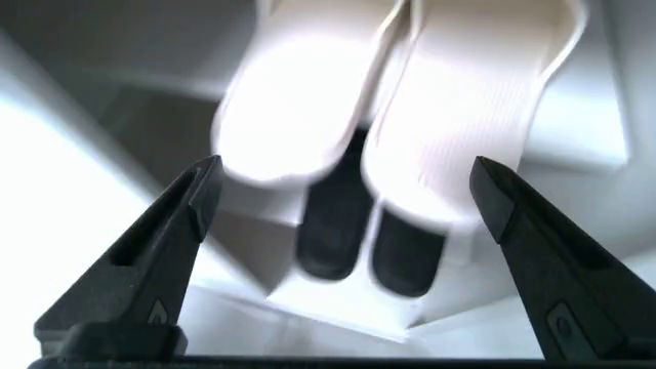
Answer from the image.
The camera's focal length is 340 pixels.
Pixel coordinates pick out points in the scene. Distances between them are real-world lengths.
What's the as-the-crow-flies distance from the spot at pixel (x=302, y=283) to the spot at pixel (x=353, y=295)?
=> About 0.093 metres
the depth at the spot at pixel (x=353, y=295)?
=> About 0.585 metres
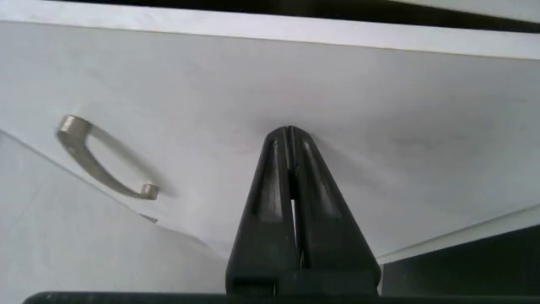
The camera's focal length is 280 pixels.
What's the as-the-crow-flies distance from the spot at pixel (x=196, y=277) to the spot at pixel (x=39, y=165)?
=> About 0.723 metres
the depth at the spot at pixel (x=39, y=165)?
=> About 0.992 metres
